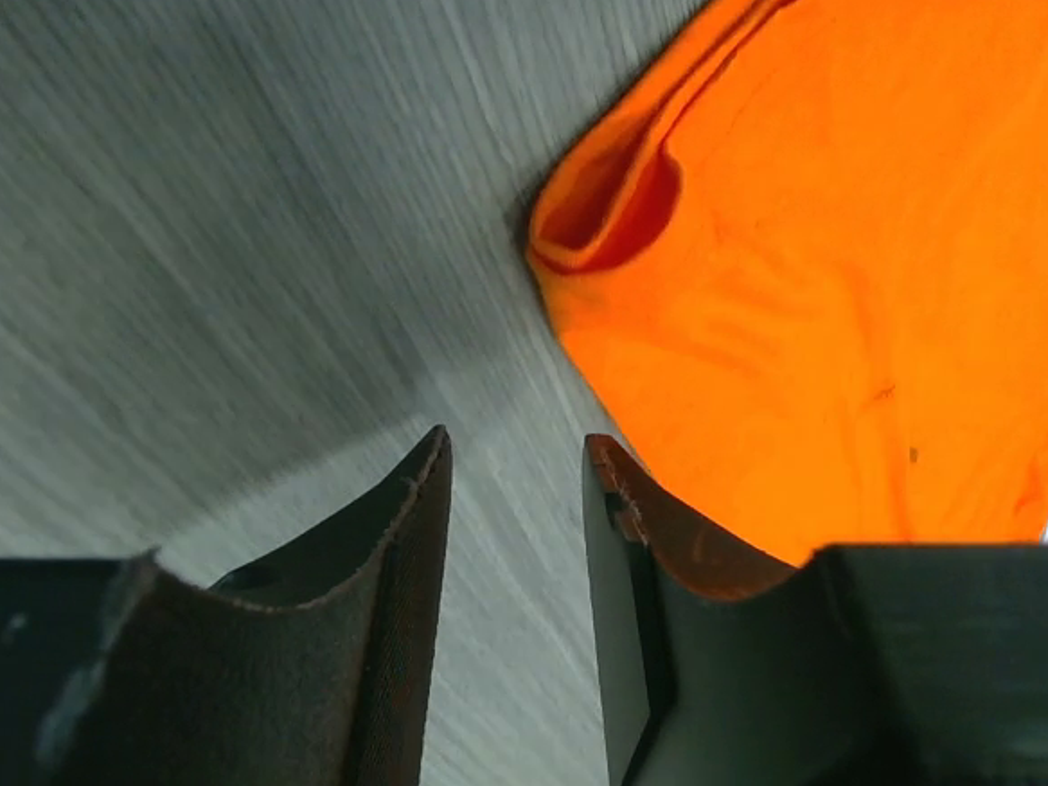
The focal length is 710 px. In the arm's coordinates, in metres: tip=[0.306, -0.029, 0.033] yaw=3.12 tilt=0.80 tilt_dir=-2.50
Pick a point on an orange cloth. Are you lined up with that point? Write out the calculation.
Orange cloth: at (809, 258)
Spot straight below the gripper: (461, 412)
Offset right in the picture ≈ 0.133 m
Offset up in the picture ≈ 0.016 m
Picture right, in the arm's axes = (cos(yaw), sin(yaw)) = (cos(3.12), sin(3.12)) = (-1.000, 0.022)
Picture up, in the arm's axes = (-sin(yaw), cos(yaw)) = (-0.022, -1.000)
Move = offset right × picture right + offset up × picture up = 0.133 × (-1.000, 0.022) + 0.016 × (-0.022, -1.000) = (-0.133, -0.013) m
New position = tip + move = (0.306, -0.029) + (-0.133, -0.013) = (0.173, -0.042) m
Length of the move = √((-0.133)² + (-0.013)²) = 0.134 m
Lined up (within 0.02 m)? 0.134 ≥ 0.02, so no
